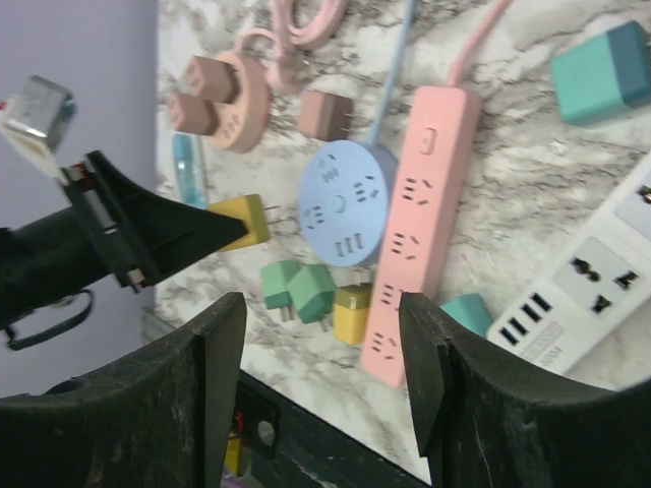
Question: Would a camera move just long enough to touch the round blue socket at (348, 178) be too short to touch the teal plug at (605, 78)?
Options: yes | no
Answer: no

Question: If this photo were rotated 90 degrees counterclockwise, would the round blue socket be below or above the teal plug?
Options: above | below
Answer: below

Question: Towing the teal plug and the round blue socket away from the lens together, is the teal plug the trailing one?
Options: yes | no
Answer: yes

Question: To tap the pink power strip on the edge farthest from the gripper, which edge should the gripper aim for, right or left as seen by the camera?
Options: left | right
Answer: right

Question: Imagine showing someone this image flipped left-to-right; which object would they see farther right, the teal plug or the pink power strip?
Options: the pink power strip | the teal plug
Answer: the pink power strip

